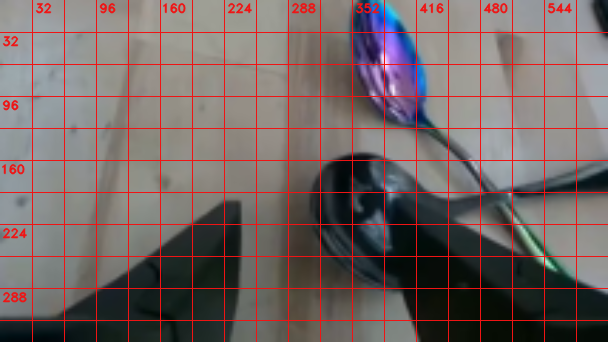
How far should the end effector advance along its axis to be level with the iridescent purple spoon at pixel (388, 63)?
Roughly 5.0 centimetres.
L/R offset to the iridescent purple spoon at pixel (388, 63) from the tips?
That's 2.8 centimetres to the right.
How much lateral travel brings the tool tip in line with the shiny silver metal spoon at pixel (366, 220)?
Best guess: 1.4 centimetres to the right.
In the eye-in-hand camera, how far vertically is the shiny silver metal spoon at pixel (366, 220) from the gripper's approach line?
Should be 0.3 centimetres down.
